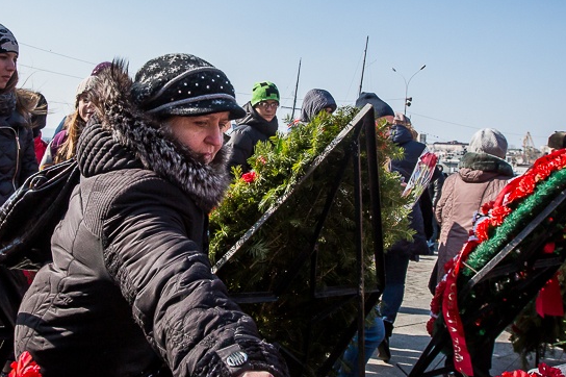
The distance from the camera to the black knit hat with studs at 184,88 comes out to 1.5 m.
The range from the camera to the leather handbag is 1.7 m.
